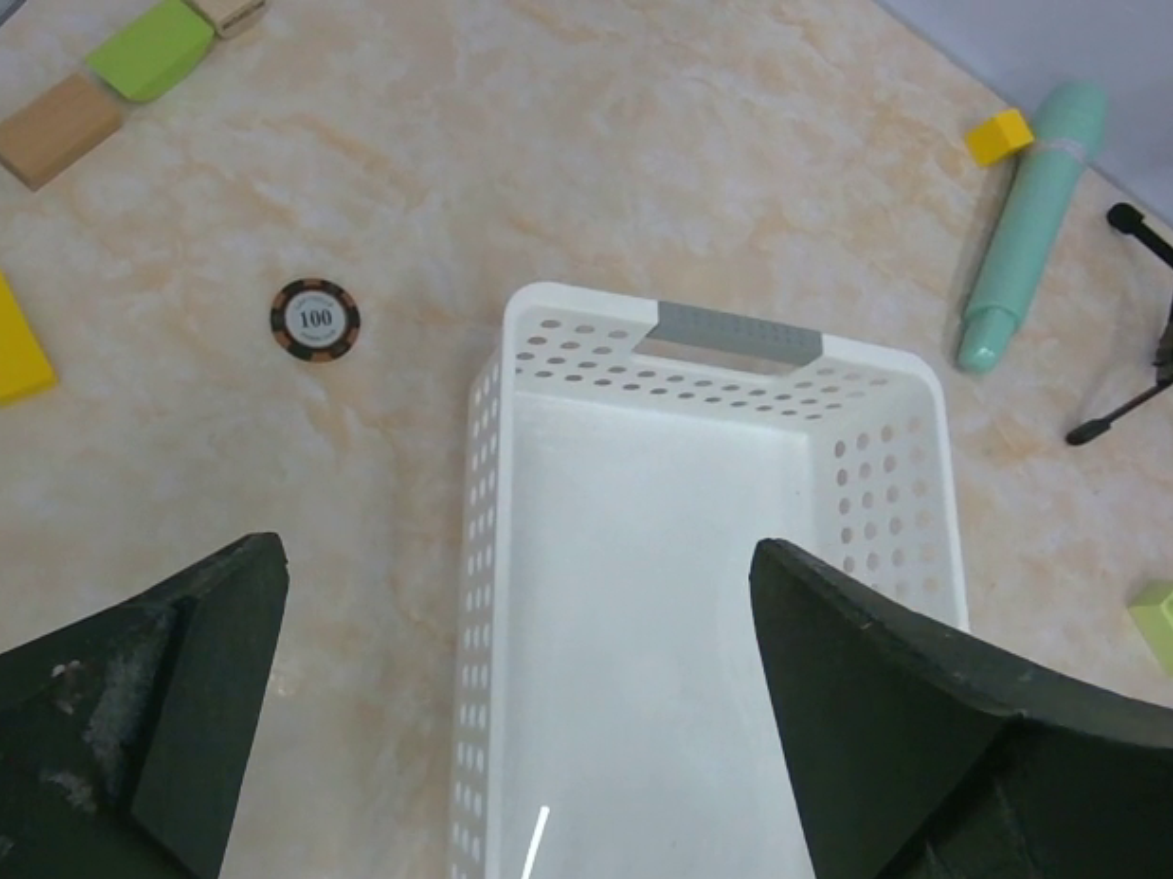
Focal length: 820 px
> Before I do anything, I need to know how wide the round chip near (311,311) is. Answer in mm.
38 millimeters
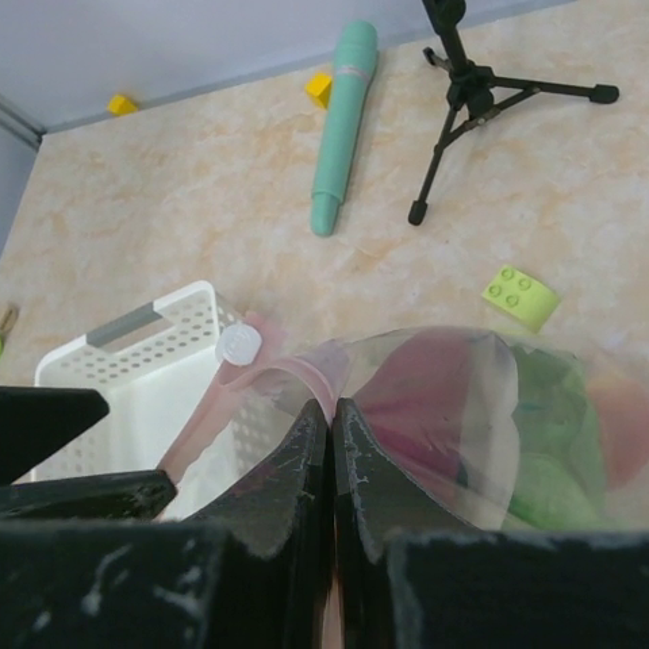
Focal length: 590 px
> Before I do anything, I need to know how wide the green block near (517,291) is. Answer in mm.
33 millimeters
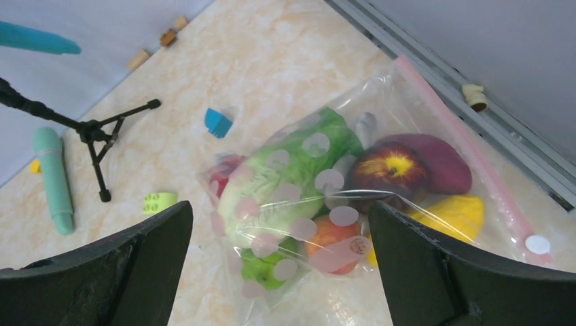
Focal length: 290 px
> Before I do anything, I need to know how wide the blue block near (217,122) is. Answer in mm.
40 millimeters
